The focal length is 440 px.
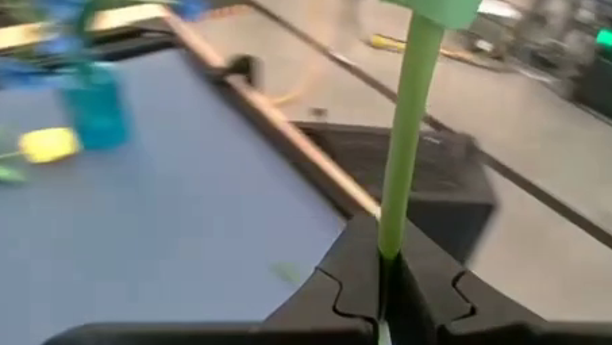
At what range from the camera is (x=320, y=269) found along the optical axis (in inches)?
2.94

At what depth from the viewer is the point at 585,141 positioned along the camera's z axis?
2.036m

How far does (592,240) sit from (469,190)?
102.5 centimetres

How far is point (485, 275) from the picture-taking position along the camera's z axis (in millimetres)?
1443

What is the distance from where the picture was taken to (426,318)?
2.54 inches

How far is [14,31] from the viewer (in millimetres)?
696

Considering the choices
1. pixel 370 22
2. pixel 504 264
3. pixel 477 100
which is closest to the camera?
pixel 504 264

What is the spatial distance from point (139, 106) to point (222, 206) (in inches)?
8.48

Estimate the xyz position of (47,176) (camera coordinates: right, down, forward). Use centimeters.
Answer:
(-28.0, 0.4, 49.6)

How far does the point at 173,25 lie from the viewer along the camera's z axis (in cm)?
74.6

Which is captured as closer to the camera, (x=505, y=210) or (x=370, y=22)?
(x=505, y=210)

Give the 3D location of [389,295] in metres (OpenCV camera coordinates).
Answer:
(0.017, 0.024, 0.087)

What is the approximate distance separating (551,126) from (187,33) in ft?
6.561

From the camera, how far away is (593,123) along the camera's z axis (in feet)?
7.085

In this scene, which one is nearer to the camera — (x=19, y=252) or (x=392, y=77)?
(x=19, y=252)

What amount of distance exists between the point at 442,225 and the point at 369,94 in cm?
138.7

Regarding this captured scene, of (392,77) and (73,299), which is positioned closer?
(73,299)

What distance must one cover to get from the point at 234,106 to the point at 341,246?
0.549 m

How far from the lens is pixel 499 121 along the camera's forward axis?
211.1cm

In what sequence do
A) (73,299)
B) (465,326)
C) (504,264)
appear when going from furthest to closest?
1. (504,264)
2. (73,299)
3. (465,326)

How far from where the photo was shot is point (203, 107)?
0.610m

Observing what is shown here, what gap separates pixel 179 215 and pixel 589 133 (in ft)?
7.458

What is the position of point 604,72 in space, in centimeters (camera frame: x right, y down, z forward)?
(156.0, -52.1, 213.8)
